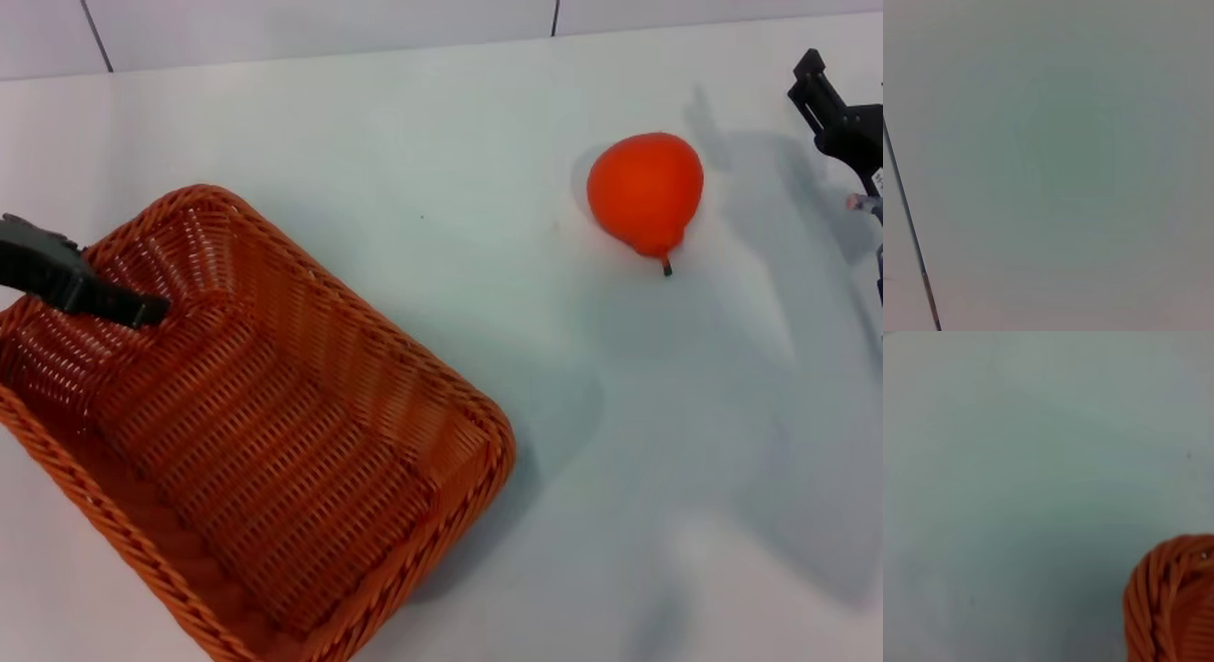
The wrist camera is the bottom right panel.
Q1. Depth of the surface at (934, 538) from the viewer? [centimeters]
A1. 28.4

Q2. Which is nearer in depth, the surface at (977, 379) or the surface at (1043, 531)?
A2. surface at (1043, 531)

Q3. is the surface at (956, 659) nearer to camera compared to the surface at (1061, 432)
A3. yes

